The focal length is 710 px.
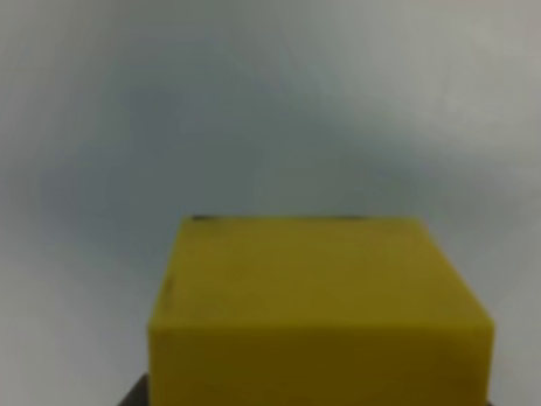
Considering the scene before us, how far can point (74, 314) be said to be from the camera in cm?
21.7

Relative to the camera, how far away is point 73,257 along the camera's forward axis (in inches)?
8.35

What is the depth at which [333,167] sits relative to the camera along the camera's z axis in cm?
19.9

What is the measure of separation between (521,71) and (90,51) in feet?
0.379

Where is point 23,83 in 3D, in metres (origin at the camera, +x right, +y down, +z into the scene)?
(-0.068, -0.033, 0.200)

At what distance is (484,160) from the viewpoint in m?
0.195

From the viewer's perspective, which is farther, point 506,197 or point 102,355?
point 102,355

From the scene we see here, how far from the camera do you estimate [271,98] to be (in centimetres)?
19.5

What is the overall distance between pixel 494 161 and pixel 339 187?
0.141 feet

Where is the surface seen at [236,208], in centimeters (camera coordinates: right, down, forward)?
(-1.0, 0.2, 20.4)

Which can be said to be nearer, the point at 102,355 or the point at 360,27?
the point at 360,27

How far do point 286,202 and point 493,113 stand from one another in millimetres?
61

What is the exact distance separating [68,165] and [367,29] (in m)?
0.092

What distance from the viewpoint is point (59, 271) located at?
0.214 m

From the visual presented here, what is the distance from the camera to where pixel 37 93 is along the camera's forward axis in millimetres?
200

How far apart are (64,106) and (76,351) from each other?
0.076m

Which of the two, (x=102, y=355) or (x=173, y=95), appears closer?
(x=173, y=95)

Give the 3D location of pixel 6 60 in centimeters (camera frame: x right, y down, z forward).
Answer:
(-7.2, -3.9, 19.8)

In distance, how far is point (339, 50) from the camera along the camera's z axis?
7.52 inches

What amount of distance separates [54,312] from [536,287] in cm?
14.3

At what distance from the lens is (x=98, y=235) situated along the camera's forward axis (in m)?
0.210
